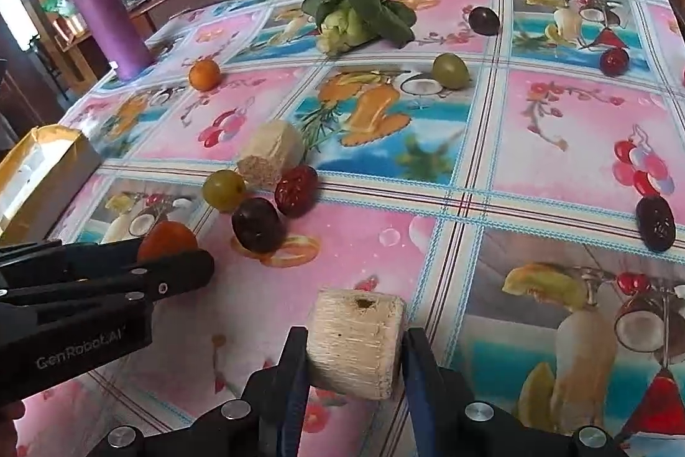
**narrower than 1 centimeter, the dark round fruit at (257, 226)? Return JSON.**
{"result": false}

**narrower than 1 centimeter, the beige cylinder chunk at (353, 330)? Return JSON.**
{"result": false}

**Depth-wise, the dark round fruit at (257, 226) or the beige cylinder chunk at (353, 330): which comes first? Return JSON.**
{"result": "beige cylinder chunk"}

**Please estimate how far the green fruit at (450, 69) lies from the dark round fruit at (257, 226). (Unit: cm) Return JSON.**
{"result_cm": 15.9}

